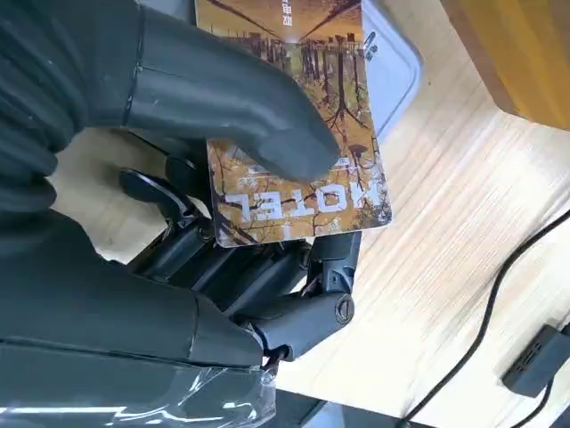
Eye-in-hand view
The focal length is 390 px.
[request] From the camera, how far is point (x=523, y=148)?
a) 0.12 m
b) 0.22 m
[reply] b)
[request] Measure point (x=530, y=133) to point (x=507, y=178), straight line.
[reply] 0.03 m.
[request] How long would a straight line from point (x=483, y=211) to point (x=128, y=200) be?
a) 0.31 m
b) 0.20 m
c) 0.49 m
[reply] b)
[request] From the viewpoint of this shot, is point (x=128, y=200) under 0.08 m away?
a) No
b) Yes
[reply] a)
